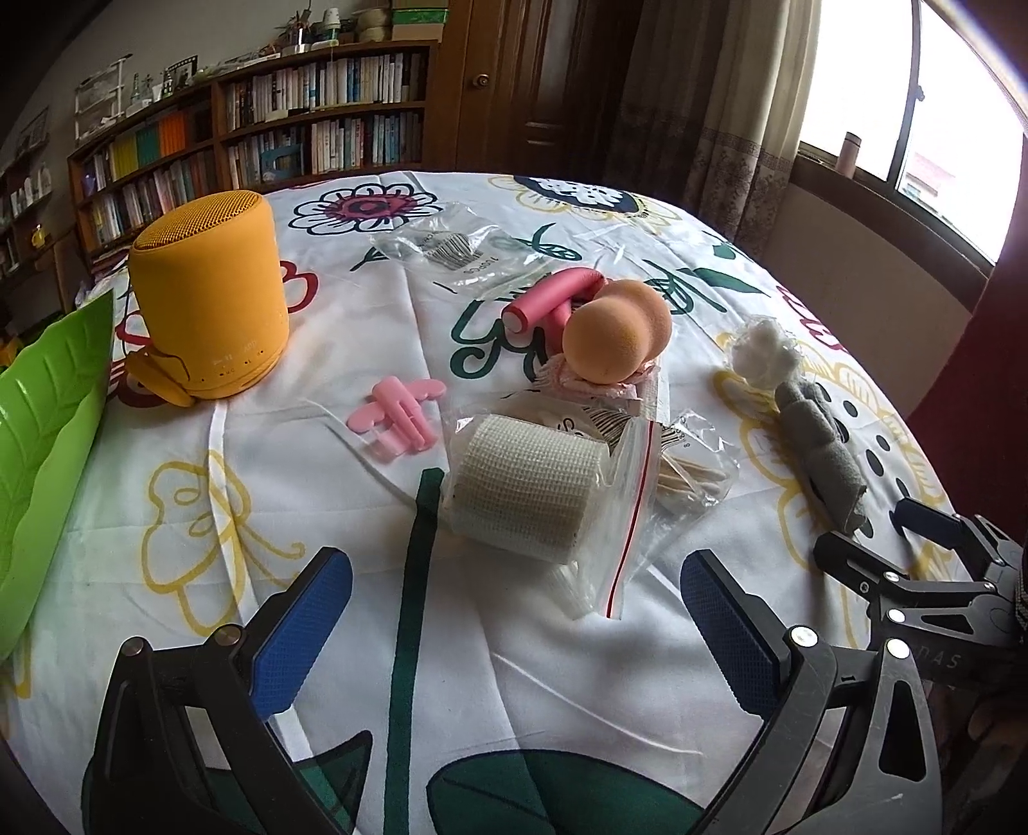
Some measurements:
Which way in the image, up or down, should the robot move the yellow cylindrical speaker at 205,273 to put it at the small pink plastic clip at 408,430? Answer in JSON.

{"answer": "down"}

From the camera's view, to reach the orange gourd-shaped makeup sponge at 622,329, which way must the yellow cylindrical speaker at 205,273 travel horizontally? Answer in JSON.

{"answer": "right"}

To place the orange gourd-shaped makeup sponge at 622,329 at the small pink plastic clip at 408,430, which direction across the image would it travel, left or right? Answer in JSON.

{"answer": "left"}

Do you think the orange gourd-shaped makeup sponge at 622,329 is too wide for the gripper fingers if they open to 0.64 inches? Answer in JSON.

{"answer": true}

